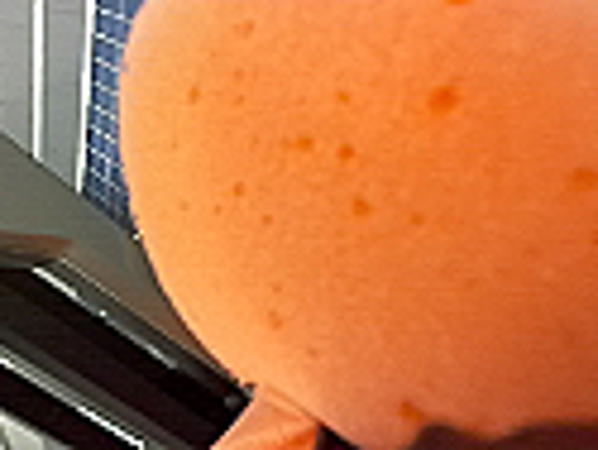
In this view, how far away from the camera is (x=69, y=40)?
89.3cm

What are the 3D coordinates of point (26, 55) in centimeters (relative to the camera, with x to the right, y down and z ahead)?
(-55.2, -34.4, 85.2)

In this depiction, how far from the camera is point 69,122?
38.06 inches

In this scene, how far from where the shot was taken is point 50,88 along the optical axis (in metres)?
0.907

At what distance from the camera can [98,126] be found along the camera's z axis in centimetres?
96.2

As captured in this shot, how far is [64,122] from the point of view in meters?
0.960

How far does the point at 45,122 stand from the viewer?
932 millimetres

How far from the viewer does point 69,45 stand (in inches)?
35.29

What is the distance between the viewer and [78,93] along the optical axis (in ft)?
3.135

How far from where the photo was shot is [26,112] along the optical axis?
901mm

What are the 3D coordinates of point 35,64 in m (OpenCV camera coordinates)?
(-0.545, -0.332, 0.871)
